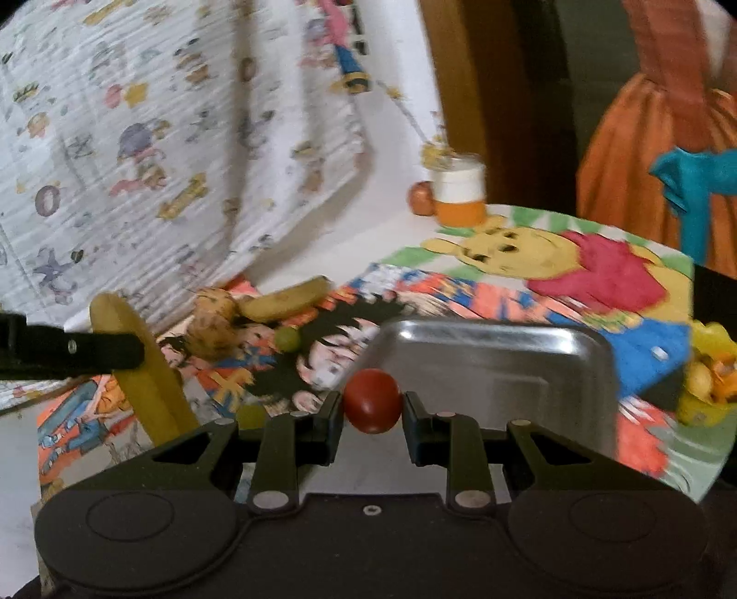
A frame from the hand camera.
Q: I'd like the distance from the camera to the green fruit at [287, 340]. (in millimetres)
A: It's about 320 mm away.
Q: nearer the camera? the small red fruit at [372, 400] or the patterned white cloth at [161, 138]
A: The small red fruit is the nearer one.
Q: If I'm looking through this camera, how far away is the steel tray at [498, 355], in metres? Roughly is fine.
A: Maybe 0.26 m.
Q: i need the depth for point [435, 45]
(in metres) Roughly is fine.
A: The camera is 0.43 m from point [435, 45].
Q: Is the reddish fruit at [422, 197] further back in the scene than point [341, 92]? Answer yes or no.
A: yes
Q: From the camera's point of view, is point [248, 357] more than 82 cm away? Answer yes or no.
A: no
